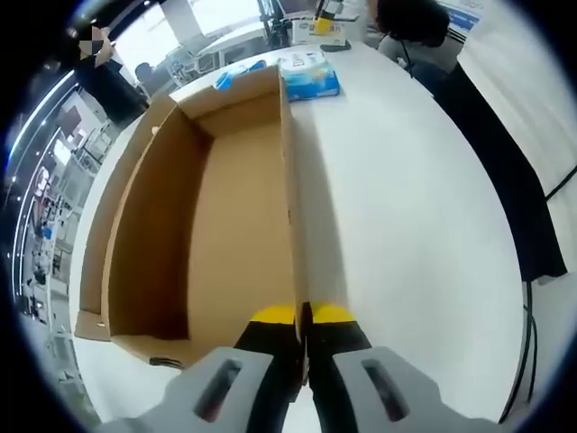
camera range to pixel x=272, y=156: 22.3 cm
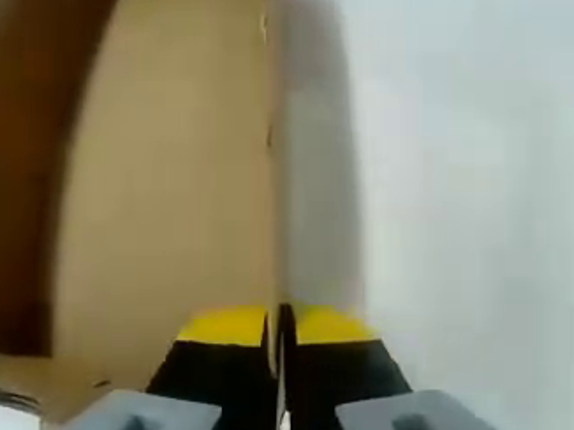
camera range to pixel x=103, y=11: 22.1 cm
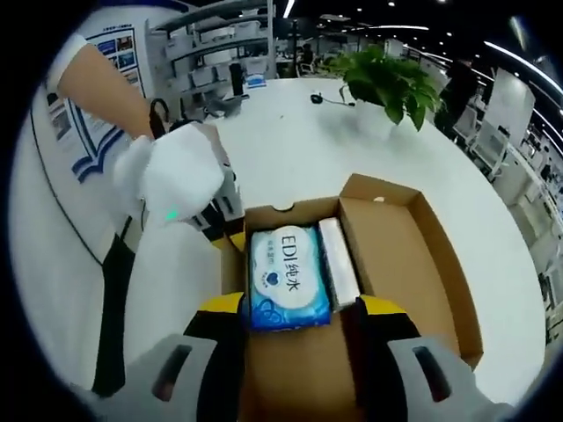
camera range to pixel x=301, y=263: 21.9 cm
